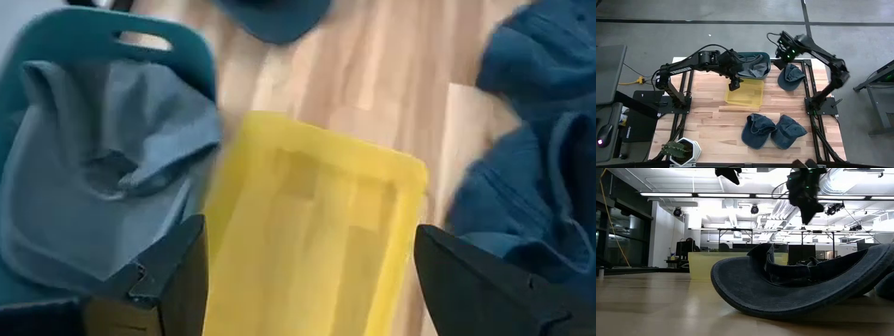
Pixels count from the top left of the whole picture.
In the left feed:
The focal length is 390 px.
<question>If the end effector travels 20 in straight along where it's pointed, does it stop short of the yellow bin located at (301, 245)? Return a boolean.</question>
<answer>false</answer>
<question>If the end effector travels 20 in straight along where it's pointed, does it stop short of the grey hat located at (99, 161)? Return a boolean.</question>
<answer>false</answer>
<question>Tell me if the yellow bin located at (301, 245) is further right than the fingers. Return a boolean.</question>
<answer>false</answer>
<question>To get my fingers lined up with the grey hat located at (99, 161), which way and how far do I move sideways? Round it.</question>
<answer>Probably 8 in to the left.</answer>
